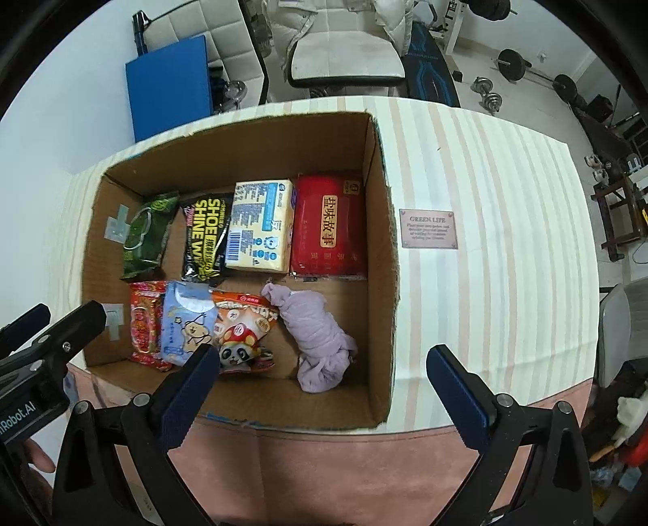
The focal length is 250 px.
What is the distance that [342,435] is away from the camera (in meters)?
0.248

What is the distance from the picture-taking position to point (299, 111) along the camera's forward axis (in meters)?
0.300

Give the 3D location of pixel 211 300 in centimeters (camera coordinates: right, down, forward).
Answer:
(-11.7, 2.8, 24.1)

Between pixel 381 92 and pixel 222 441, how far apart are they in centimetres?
144.1

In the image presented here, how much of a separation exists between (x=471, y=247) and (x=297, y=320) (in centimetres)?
21.8

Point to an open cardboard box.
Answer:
(381, 226)

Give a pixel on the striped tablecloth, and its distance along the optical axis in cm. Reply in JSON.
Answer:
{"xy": [506, 242], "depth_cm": 25.7}

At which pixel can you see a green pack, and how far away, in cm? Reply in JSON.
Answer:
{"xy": [148, 234], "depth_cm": 24.1}

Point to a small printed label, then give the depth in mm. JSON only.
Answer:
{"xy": [428, 228], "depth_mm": 268}

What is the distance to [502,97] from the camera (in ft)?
3.332

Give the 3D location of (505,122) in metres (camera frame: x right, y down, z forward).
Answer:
(0.307, -0.256, 0.276)

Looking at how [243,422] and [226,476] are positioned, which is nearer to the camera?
[243,422]

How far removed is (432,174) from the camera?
0.275 m

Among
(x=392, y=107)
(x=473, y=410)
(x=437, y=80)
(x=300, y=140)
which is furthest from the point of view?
(x=437, y=80)

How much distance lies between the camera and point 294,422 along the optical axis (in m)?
0.155

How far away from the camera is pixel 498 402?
6.2 centimetres

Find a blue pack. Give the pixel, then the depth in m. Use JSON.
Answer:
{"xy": [184, 327], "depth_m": 0.234}

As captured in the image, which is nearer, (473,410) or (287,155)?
(473,410)

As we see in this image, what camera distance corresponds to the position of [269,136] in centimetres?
20.3

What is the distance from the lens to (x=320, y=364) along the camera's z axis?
208mm

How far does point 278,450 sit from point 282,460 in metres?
0.017

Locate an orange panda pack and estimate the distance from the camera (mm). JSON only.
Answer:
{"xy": [243, 332], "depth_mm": 219}

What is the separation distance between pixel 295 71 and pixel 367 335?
0.884m
